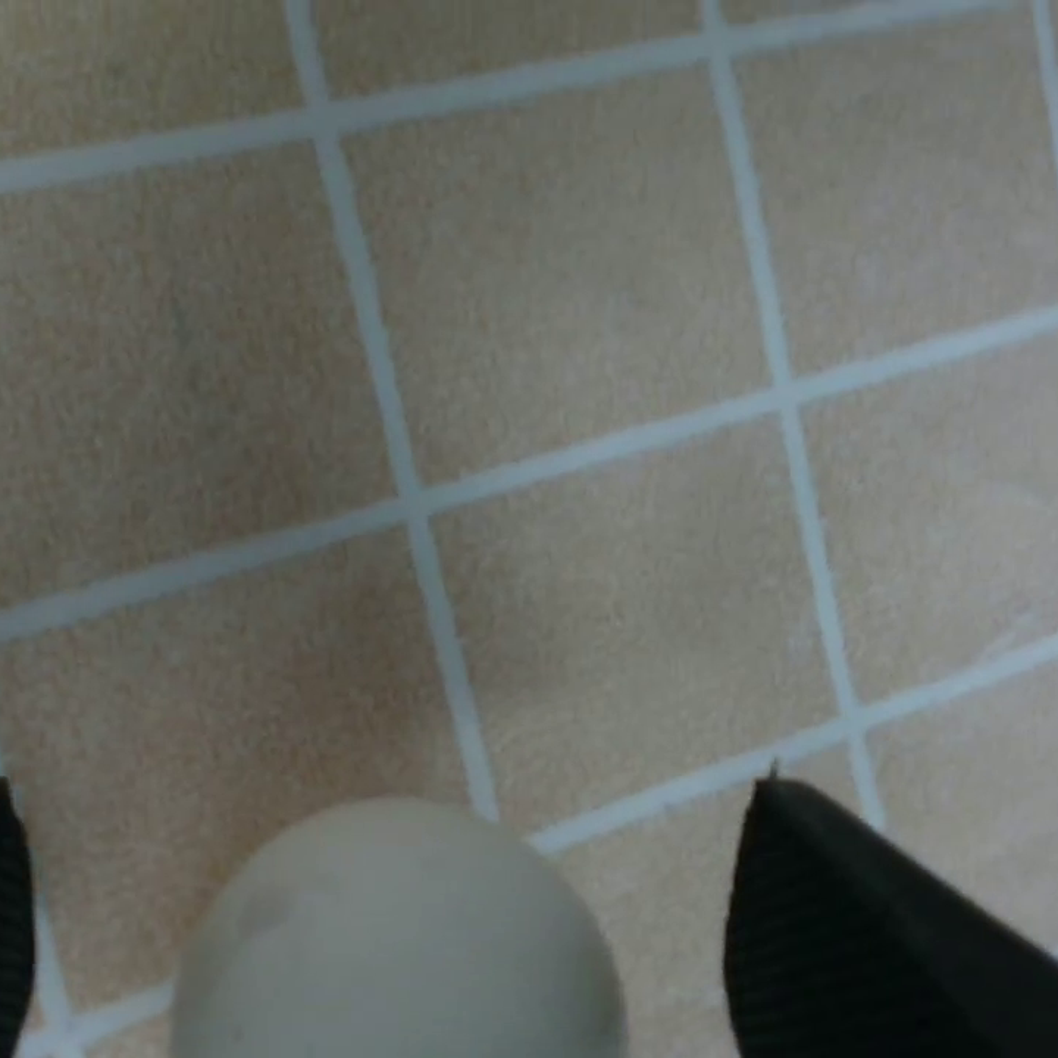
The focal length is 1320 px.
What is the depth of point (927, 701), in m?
0.164
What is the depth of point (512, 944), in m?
0.109
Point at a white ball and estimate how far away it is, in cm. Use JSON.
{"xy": [400, 942], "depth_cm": 10.6}
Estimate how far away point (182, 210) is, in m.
0.131
